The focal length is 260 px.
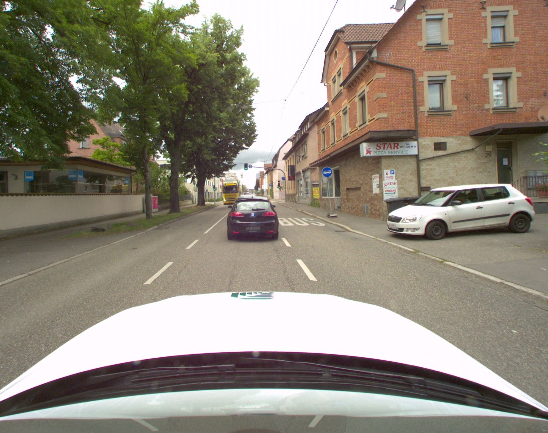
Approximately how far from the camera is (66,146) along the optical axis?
33.3 ft

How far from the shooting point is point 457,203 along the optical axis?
812cm

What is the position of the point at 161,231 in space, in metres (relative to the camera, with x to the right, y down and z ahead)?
(-5.15, 0.69, 11.61)

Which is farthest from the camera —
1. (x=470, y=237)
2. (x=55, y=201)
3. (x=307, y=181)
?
(x=307, y=181)

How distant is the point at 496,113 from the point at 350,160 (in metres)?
6.71

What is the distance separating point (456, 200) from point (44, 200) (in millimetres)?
16991

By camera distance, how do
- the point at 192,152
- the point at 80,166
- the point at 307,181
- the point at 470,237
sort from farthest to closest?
the point at 307,181 → the point at 192,152 → the point at 80,166 → the point at 470,237

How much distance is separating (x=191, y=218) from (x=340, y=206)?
10578 millimetres

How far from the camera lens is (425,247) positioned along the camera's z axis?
7.29m

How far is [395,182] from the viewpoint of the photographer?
12.6 meters

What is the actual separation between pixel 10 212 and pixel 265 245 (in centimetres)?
1072

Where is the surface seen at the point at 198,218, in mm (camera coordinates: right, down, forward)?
(-5194, 145, 17468)

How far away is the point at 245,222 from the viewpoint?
8258 mm

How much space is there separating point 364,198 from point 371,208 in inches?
36.7

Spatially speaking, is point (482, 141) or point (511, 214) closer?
point (511, 214)

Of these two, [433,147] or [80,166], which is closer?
[433,147]

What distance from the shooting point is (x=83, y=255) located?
7065 mm

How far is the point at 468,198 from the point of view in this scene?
8651 mm

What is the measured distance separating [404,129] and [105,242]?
12828 mm

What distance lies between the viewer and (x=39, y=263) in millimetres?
6146

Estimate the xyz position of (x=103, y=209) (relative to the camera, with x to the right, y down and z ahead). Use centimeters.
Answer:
(-1143, -47, 1650)

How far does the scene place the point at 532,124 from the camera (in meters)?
11.5

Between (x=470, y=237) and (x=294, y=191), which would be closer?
(x=470, y=237)
